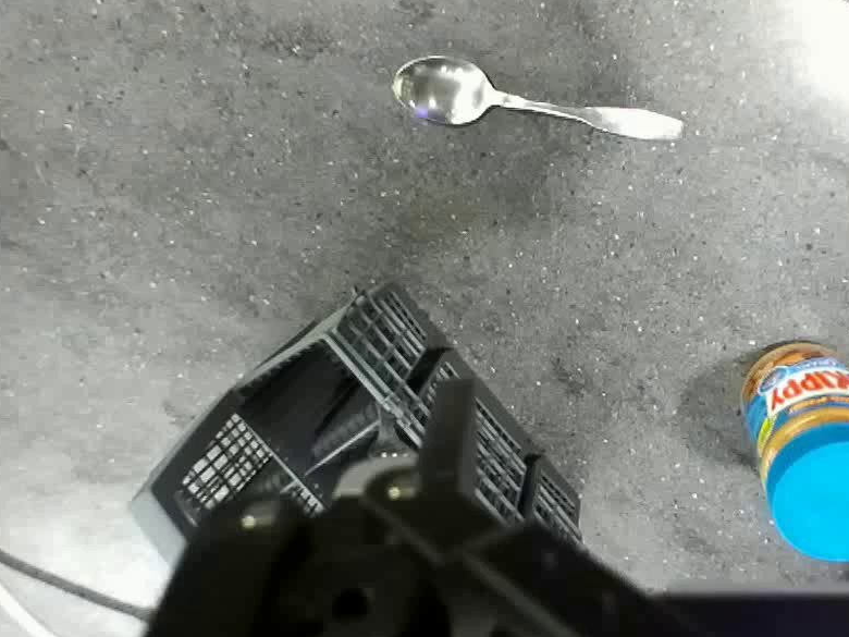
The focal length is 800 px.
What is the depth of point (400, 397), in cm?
43.2
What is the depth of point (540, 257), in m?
0.52
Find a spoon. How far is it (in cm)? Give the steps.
Location: (442, 87)
Edge pixels: (393, 81), (681, 129)
Size in pixels = √((681 - 393)² + (129 - 81)²) = 292 px
True size ≈ 17.6 cm
Depth = focal length · true size / size in pixels = 800 · 17.6 / 292 = 48.2 cm
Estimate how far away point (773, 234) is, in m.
0.49
